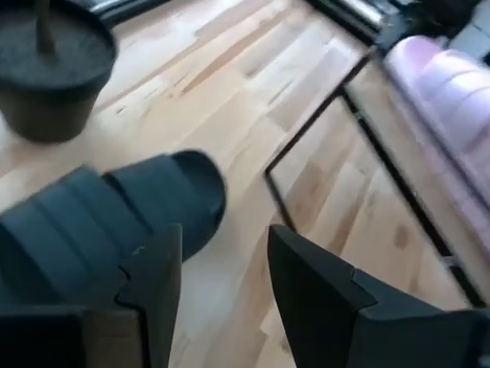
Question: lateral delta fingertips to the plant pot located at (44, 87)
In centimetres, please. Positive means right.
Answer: -12.9

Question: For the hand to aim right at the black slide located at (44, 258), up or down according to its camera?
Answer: down

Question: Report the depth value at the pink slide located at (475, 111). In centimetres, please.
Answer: 24.3

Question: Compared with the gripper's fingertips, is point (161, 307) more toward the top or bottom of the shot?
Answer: Bottom.

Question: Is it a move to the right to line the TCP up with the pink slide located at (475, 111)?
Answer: Yes.

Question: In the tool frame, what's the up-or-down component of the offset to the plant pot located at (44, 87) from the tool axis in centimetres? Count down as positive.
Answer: -3.6

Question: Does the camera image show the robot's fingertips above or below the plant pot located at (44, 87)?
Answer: Below.

